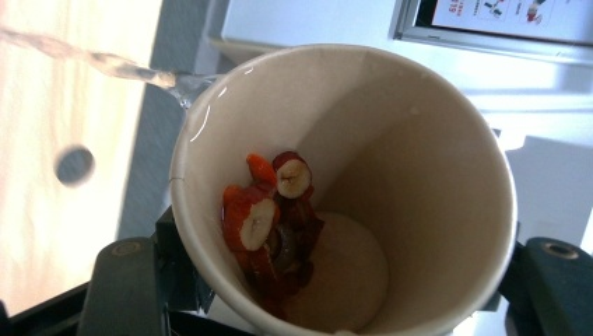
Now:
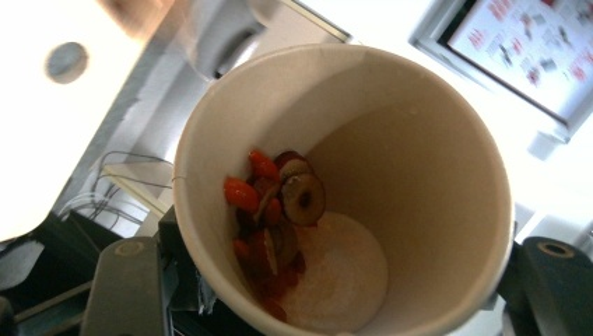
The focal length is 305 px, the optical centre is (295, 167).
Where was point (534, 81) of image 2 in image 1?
[538, 20]
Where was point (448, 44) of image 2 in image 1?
[432, 24]
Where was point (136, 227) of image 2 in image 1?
hidden
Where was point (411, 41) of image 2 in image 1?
[395, 36]
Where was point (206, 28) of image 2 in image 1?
hidden
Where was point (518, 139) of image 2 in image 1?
[547, 82]
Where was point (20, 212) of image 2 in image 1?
hidden
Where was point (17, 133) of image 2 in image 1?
[53, 235]
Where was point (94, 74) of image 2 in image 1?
[102, 167]
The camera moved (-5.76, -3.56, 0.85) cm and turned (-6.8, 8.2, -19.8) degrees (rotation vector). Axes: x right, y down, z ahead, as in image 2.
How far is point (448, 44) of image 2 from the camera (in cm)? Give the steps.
Match in image 1: (432, 24)
Lens distortion: small
Corrected for the turn = (432, 24) rotated by (6.8, -8.2, 19.8) degrees = (434, 37)
Shift in x = 434 - 448 = -14 px
Pixels from centre = 434 - 295 = 139 px
Depth = (focal length × move right - pixels from centre × move ahead) / shift = (305 × (-5.76) - 139 × 0.85) / (-14) = (-1756.8 - 118.15) / (-14) = -1874.95 / (-14) = 133.9 cm
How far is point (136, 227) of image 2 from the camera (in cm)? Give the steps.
Match in image 1: hidden, so can't triangulate
Depth by eye ≈ 166.3 cm
